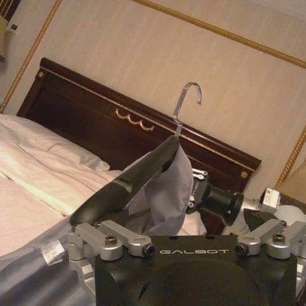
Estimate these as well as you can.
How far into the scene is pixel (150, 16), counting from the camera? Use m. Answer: I'd say 2.088 m.
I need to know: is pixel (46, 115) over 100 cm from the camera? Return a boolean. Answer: True
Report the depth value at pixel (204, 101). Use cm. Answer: Pixel (204, 101) sits about 194.4 cm away.
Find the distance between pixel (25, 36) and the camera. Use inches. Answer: Looks like 93.0 in.
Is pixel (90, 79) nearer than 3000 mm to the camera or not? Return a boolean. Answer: True
